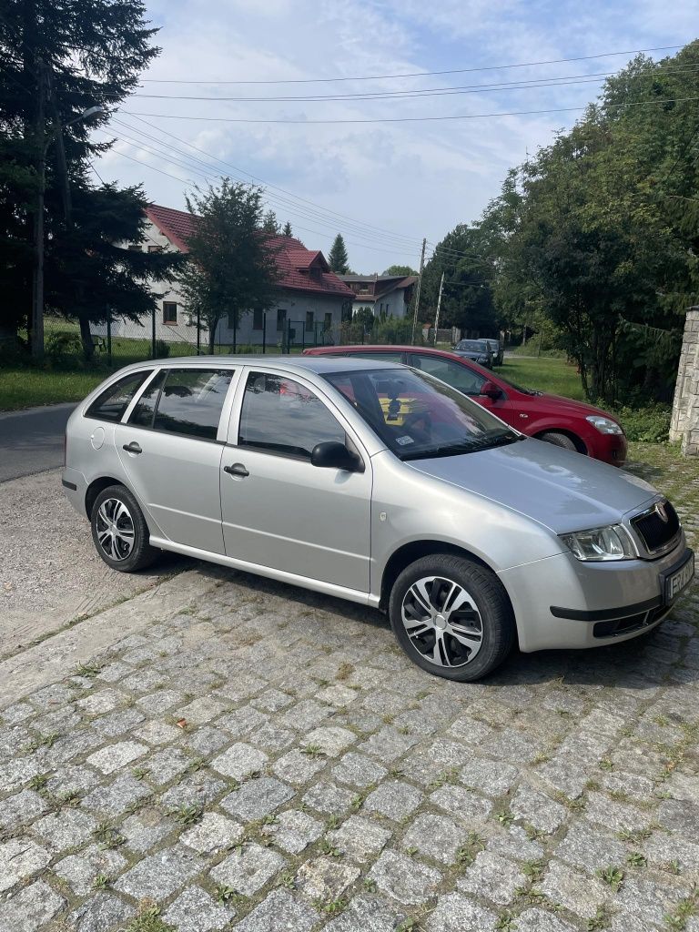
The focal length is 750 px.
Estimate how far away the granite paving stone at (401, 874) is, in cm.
256.4
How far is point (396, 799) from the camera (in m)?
2.98
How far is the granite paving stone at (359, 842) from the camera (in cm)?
275.0
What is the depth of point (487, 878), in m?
2.56
